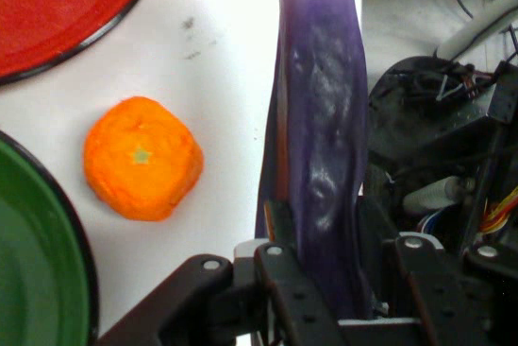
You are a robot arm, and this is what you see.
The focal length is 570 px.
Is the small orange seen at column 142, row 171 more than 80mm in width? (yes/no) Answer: No.
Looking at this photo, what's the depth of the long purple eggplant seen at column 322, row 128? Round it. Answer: 18cm.
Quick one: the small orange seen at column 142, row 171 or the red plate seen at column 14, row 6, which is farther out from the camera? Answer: The red plate.
